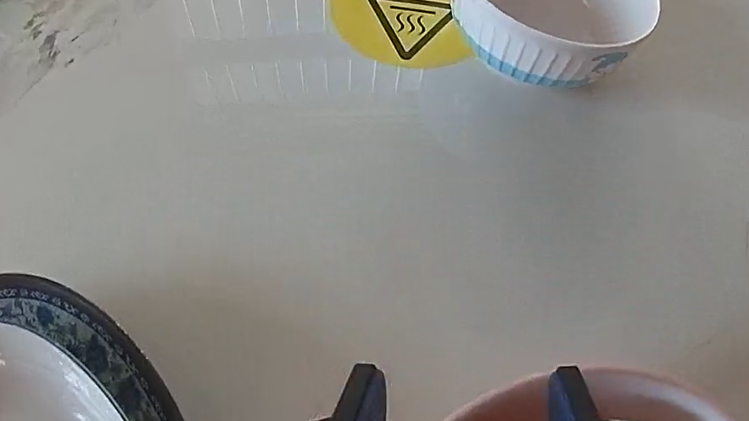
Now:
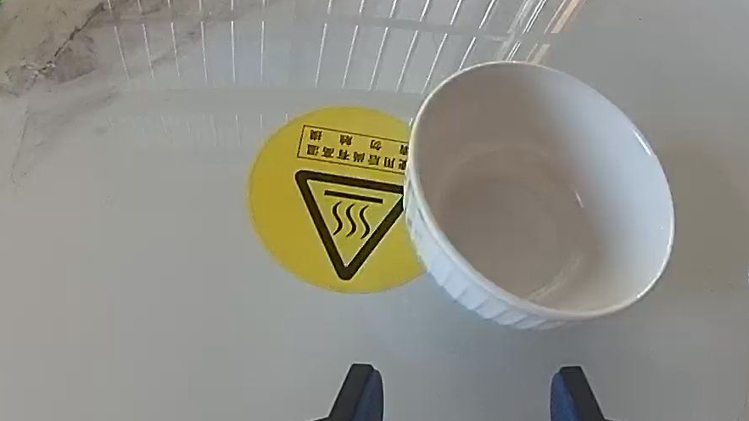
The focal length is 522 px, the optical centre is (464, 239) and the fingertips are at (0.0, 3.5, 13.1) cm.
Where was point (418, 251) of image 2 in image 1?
[464, 40]
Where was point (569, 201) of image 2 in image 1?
[578, 2]
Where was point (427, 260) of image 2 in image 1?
[473, 41]
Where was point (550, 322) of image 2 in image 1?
[577, 81]
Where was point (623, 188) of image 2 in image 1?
out of view
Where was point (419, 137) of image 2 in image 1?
out of view
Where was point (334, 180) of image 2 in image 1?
out of view
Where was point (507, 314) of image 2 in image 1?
[541, 61]
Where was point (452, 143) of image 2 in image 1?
out of view
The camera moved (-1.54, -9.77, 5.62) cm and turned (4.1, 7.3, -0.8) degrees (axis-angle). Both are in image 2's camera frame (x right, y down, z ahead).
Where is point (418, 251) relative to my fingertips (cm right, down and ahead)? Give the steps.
Match in image 1: (464, 40)
Lens distortion: too large to triangulate
Estimated depth ≈ 19.4 cm
Right of the camera = (x − centre x) × depth / focal length = (418 − 464) × 19.4 / 522 = -1.7 cm
Down from the camera = (y − centre y) × depth / focal length = (251 − 239) × 19.4 / 522 = 0.4 cm
From the fingertips = (right, down, depth) − fingertips = (-1.7, 0.4, 19.4) − (0.0, 3.5, 13.1) = (-1.7, -3.1, 6.3) cm
Is that point where the fingertips would close? no
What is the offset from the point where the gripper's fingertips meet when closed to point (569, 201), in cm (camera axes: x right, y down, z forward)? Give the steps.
Match in image 1: (578, 2)
Lens distortion: too large to triangulate
Estimated depth ≈ 25.8 cm
Right of the camera = (x − centre x) × depth / focal length = (569 − 464) × 25.8 / 522 = 5.2 cm
Down from the camera = (y − centre y) × depth / focal length = (201 − 239) × 25.8 / 522 = -1.9 cm
From the fingertips = (right, down, depth) − fingertips = (5.2, -1.9, 25.8) − (0.0, 3.5, 13.1) = (5.2, -5.4, 12.7) cm
Is that point where the fingertips would close? no
